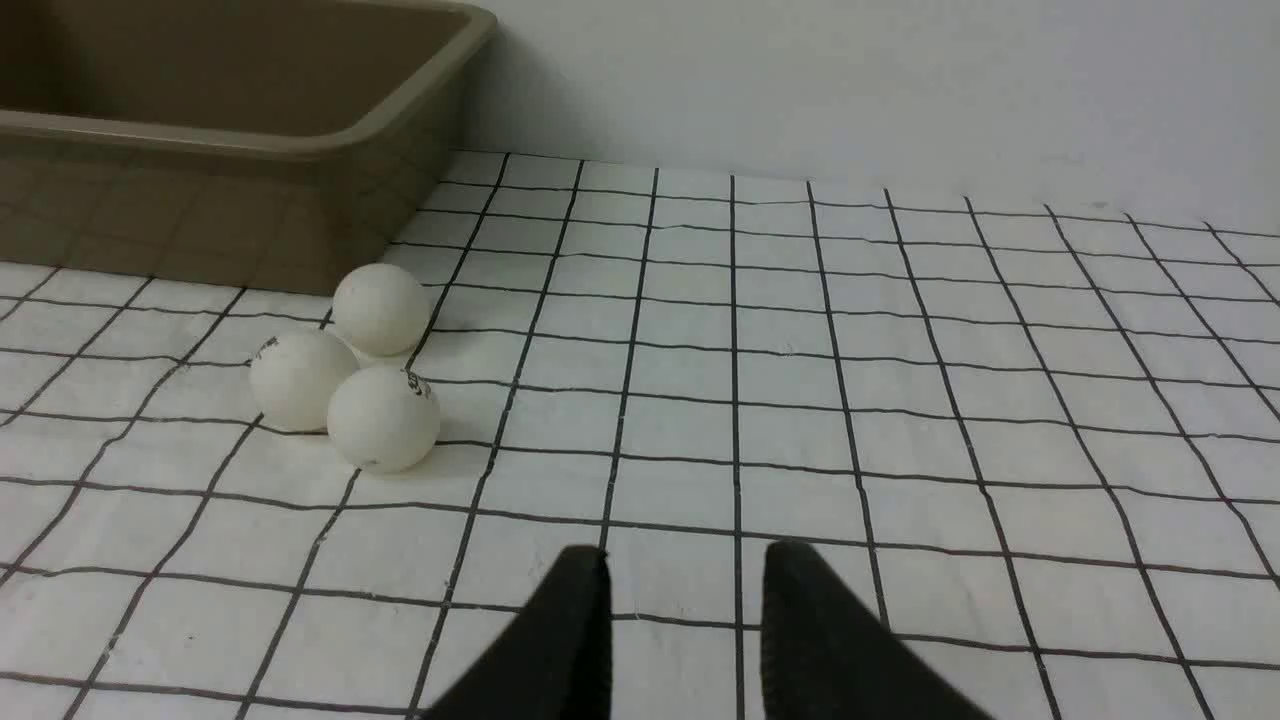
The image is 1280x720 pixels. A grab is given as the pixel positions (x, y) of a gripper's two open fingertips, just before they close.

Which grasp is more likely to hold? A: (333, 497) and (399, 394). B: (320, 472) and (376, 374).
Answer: A

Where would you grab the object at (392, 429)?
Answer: [[284, 490], [482, 404]]

